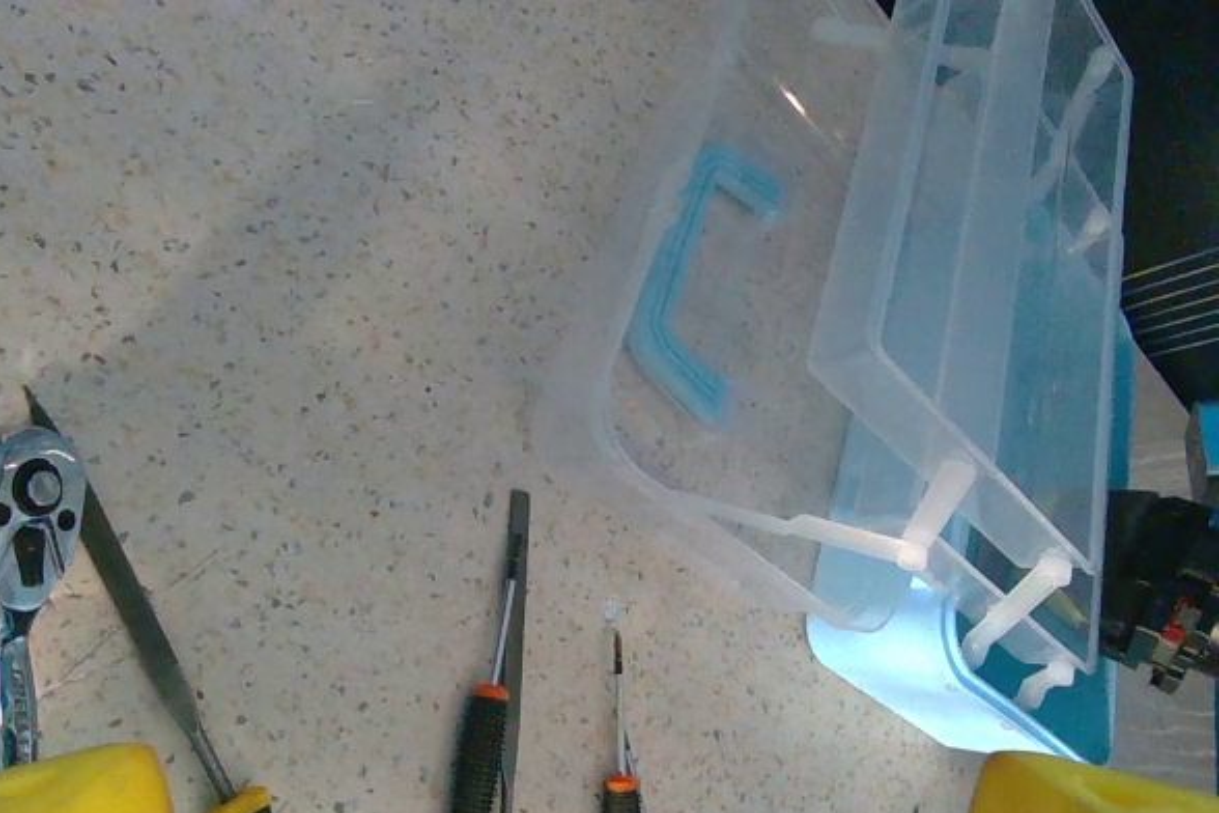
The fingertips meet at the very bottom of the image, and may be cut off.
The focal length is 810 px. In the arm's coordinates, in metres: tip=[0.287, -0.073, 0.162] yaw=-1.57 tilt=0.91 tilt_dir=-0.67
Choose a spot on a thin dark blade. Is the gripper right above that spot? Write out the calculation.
Thin dark blade: pixel (517, 544)
Spot straight below the gripper: (209, 715)
Gap right in the image ≈ 0.093 m
Gap up in the image ≈ 0.053 m
Image right, in the arm's axes = (cos(yaw), sin(yaw)) = (cos(-1.57), sin(-1.57)) = (0.001, -1.000)
Image up, in the arm's axes = (-sin(yaw), cos(yaw)) = (1.000, 0.001)
Move = gap right * image right + gap up * image up = 0.093 * (0.001, -1.000) + 0.053 * (1.000, 0.001) = (0.053, -0.093) m
New position = tip + move = (0.287, -0.073) + (0.053, -0.093) = (0.340, -0.166) m
Length of the move = sqrt(0.053^2 + (-0.093)^2) = 0.107 m
Lined up (within 0.02 m)? 0.107 >= 0.02, so no
